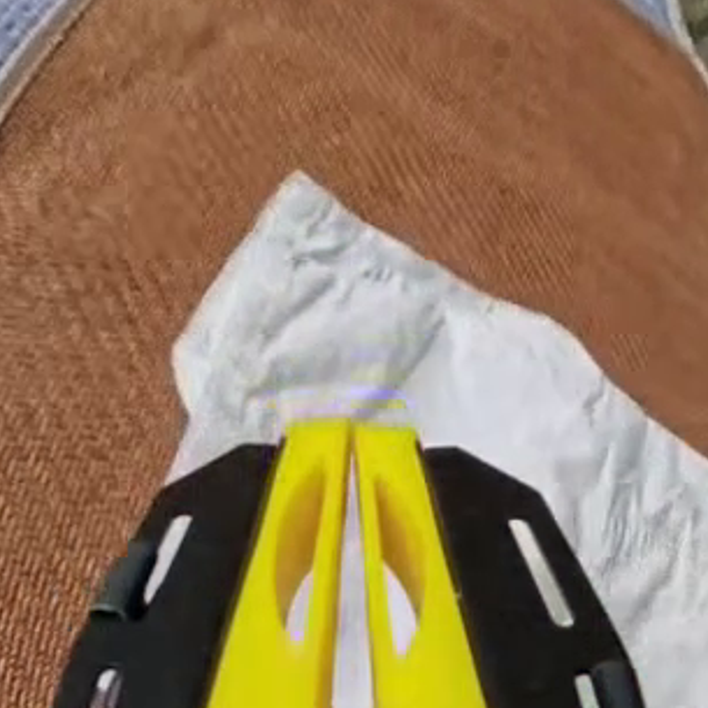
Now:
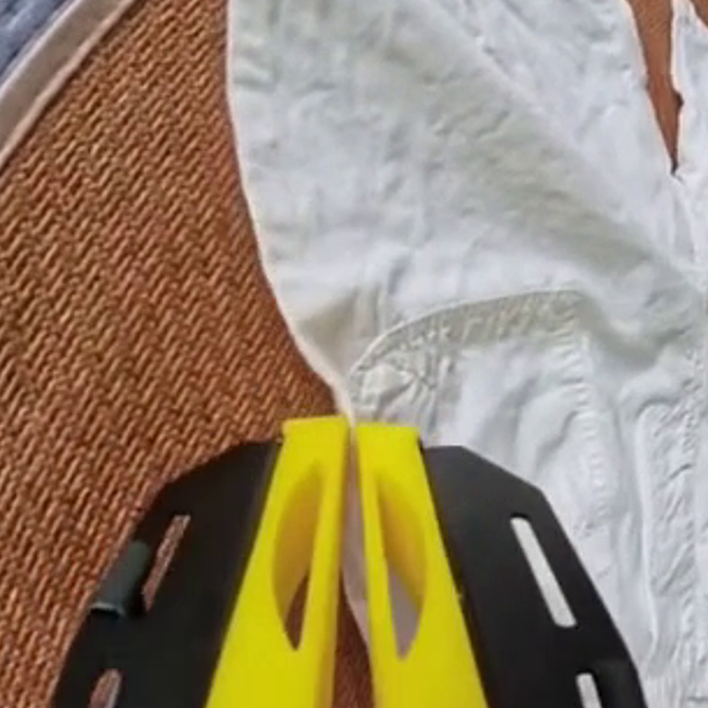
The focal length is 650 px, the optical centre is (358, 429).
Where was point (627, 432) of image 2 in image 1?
hidden
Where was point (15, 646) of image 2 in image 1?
out of view
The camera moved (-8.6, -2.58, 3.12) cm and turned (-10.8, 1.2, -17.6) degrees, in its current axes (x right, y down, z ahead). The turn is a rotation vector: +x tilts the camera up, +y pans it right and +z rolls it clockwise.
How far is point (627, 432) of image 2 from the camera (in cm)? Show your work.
Match in image 1: hidden, so can't triangulate
Depth by eye ≈ 34.1 cm
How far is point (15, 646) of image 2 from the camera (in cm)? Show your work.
Match in image 1: out of view, so can't triangulate
Depth by eye ≈ 18.1 cm
